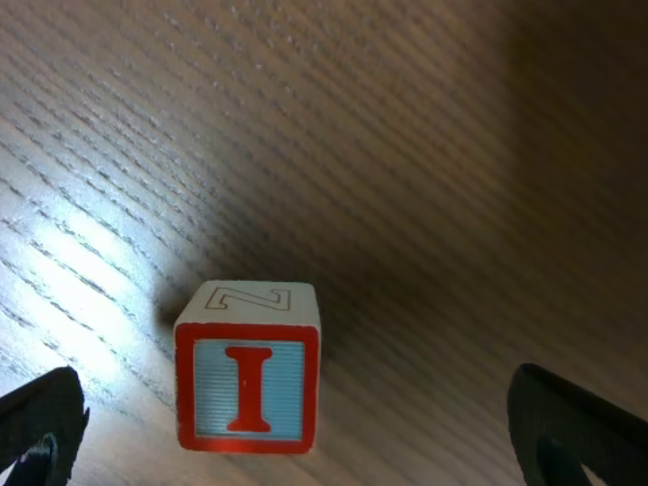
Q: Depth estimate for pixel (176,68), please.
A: About 10.5 cm
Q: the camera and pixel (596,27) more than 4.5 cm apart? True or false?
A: True
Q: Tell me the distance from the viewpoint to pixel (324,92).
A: About 10.9 cm
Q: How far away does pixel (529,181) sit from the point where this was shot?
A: About 11.8 cm
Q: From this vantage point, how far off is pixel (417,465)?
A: About 13.1 cm
